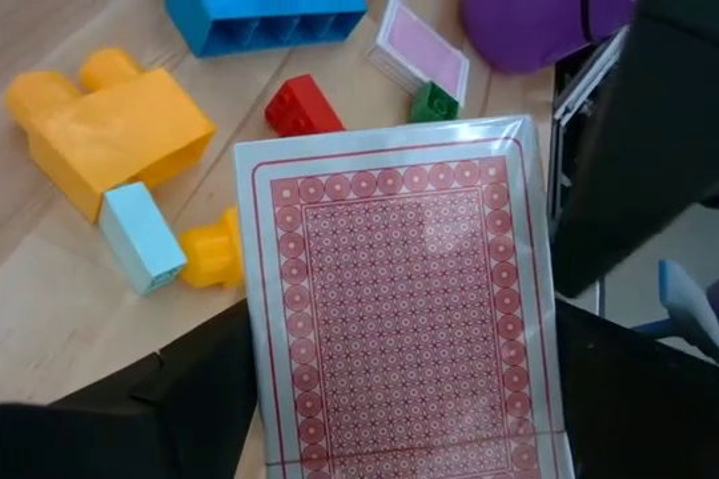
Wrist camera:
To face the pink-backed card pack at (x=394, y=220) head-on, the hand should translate 0.004 meters left and 0.027 meters up.
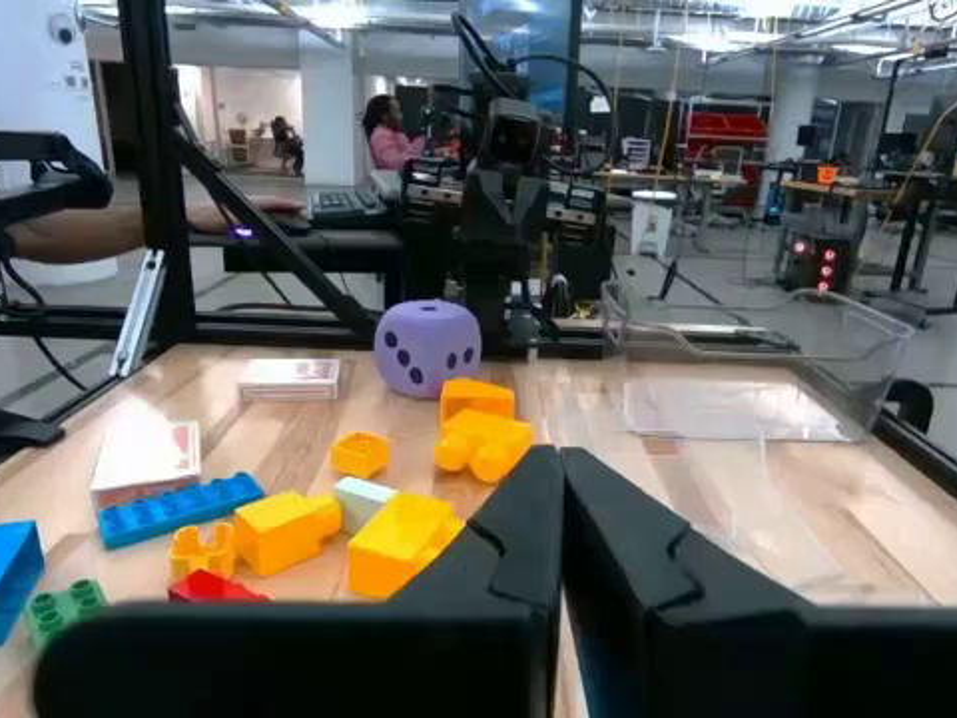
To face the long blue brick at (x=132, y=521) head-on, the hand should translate 0.237 meters left and 0.176 meters down.
